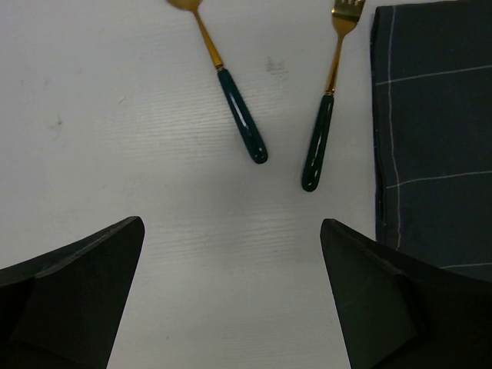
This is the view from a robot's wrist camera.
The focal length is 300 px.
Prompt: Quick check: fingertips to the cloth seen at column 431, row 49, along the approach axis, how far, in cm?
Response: ~16.4 cm.

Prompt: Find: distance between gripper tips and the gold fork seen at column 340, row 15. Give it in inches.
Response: ~8.0 in.

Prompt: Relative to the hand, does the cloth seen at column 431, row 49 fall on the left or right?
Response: Right.

